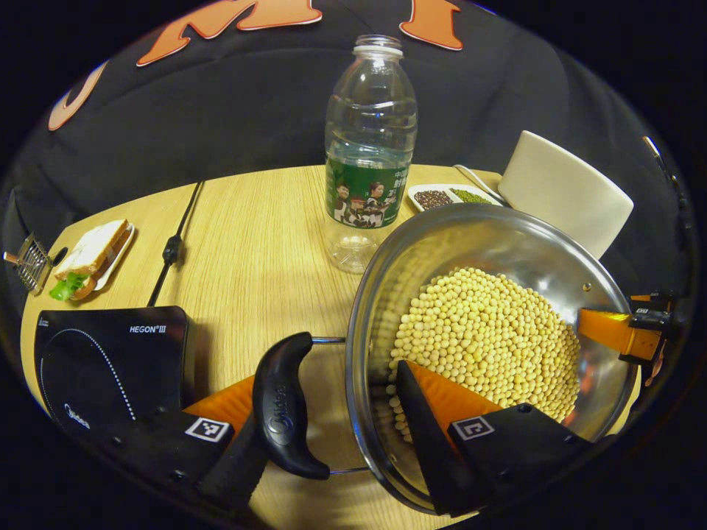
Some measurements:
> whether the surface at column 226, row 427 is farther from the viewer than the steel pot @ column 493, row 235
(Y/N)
N
